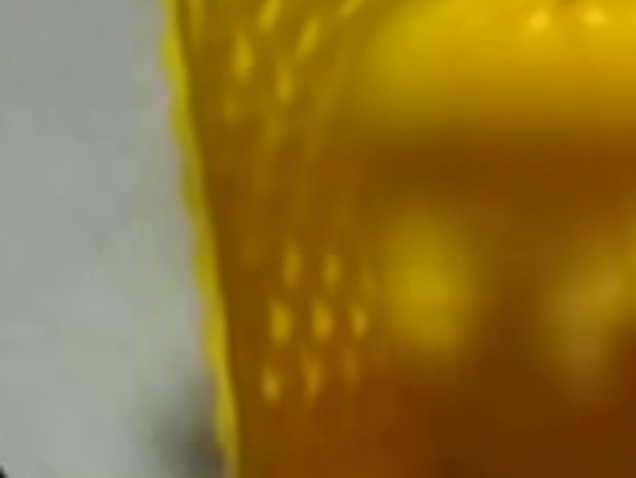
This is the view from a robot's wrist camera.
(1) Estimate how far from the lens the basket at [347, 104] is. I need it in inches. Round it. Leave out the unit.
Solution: 12
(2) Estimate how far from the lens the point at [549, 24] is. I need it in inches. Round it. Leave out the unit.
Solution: 12
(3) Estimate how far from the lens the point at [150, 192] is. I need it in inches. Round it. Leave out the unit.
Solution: 13
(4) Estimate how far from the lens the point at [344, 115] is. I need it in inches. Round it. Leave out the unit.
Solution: 12
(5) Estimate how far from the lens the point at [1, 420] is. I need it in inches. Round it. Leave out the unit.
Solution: 13
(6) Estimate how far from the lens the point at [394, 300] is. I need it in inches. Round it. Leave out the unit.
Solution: 12
